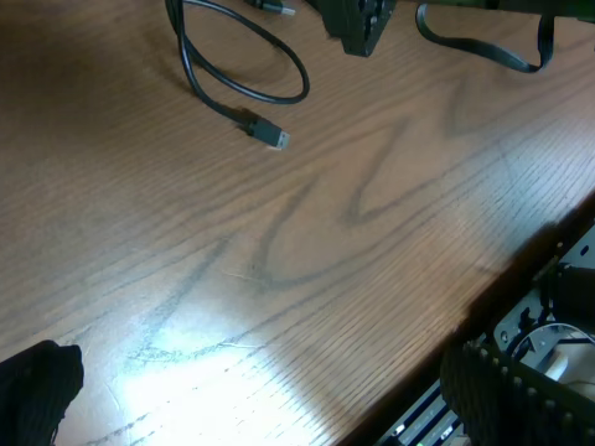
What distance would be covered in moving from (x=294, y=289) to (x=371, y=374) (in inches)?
4.29

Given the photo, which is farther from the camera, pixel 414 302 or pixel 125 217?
pixel 414 302

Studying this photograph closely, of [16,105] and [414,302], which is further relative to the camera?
[414,302]

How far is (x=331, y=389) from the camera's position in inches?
13.20

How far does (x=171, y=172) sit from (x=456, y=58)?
0.300 meters

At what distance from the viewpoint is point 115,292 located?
0.845 ft

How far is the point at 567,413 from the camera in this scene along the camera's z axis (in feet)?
0.222

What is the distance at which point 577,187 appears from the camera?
1.612 feet

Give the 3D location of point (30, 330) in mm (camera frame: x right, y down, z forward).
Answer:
(-165, 66, 234)

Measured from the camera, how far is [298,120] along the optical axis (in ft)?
1.055

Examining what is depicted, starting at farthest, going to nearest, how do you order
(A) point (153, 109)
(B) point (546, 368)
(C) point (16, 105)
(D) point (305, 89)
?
(B) point (546, 368) → (D) point (305, 89) → (A) point (153, 109) → (C) point (16, 105)

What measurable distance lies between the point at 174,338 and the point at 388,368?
194 millimetres

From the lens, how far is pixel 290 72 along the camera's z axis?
319 millimetres

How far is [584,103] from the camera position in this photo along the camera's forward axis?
1.634ft

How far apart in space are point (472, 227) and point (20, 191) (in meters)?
0.387

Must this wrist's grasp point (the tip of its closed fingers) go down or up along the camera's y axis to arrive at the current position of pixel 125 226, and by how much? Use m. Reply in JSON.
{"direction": "up", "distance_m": 0.032}

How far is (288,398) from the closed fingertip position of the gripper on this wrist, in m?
0.245

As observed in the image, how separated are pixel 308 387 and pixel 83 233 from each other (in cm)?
20.7

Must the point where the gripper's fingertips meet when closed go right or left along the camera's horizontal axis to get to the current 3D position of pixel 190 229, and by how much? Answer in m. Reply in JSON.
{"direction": "left", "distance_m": 0.067}

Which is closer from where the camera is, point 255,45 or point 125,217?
point 125,217

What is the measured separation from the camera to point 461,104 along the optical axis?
1.329ft

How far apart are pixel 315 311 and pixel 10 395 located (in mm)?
269

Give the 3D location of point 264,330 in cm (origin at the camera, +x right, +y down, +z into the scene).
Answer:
(-2.6, 8.2, 30.7)

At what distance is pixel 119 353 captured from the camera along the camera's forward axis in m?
0.258

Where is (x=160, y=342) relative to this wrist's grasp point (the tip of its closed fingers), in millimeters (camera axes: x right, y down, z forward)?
(-86, 49, 176)

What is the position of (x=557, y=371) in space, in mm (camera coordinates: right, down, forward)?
(279, 160, 454)

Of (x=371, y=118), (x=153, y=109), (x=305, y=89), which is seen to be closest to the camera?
(x=153, y=109)
